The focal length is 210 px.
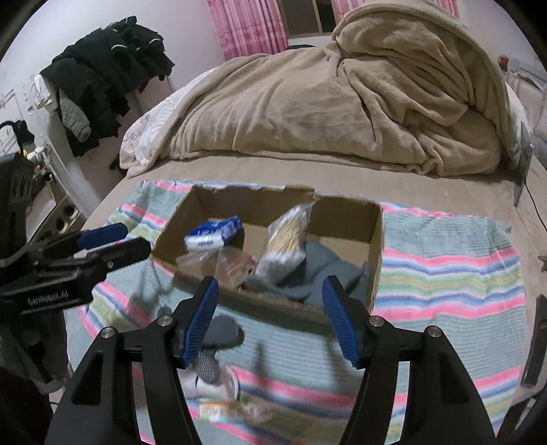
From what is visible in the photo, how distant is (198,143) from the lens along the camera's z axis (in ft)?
1.75

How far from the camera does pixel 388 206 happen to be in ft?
0.91

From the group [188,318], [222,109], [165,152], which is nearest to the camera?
[188,318]

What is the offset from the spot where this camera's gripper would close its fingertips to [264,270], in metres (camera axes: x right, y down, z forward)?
(-0.007, 0.009, 0.076)

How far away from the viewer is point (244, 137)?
1.528 feet

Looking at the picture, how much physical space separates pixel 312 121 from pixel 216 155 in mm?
287

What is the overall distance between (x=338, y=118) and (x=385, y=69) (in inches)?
6.22

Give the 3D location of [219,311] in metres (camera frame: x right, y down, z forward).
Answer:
(-0.061, 0.104, 0.231)

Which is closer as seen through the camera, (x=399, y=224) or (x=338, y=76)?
(x=399, y=224)

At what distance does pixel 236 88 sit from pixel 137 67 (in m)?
1.33

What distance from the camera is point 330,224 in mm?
246

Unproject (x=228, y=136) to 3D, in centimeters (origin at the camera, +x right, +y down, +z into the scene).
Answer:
(-10.3, -21.8, 48.3)

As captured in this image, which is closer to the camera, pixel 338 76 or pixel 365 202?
pixel 365 202

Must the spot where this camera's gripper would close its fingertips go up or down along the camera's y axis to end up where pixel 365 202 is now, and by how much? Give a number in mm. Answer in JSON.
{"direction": "up", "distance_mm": 59}

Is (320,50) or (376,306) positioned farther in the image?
(320,50)

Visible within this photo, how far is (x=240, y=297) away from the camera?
21.2cm

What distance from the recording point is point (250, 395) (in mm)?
174

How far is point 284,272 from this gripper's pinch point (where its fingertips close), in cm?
7.3

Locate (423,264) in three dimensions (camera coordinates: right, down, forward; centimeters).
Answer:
(19.9, 5.2, 21.9)

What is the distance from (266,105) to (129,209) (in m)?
0.38

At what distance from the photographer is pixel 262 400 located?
168mm

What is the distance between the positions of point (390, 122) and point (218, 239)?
372 mm

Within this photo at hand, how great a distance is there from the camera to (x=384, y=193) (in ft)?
1.13

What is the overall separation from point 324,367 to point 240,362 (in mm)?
90

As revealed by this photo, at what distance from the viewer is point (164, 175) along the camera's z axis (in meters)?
0.56

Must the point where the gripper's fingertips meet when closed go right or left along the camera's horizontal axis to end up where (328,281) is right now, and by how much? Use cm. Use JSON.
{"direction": "right", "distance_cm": 3.0}

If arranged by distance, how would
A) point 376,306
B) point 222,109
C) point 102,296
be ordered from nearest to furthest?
1. point 376,306
2. point 102,296
3. point 222,109
